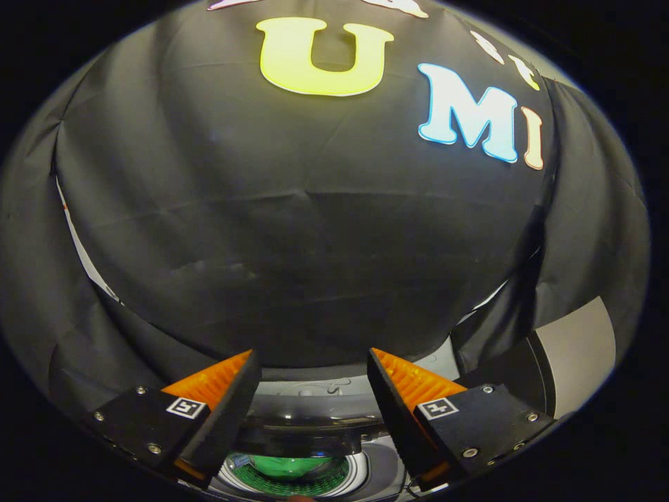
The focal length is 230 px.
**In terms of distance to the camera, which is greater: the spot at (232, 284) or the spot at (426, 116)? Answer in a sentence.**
That would be the spot at (232, 284).

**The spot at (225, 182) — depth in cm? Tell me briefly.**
42.1 cm or so.

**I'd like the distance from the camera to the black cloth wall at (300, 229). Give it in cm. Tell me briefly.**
54.3 cm or so.

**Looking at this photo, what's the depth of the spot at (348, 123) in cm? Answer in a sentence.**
I'd estimate 42.7 cm.

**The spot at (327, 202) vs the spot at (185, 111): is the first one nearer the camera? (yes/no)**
no

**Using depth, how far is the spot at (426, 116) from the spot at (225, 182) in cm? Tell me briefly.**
50.9 cm or so.

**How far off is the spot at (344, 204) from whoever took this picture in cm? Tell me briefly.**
53.5 cm or so.

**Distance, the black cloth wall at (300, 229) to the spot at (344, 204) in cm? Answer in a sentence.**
I'd say 12.6 cm.

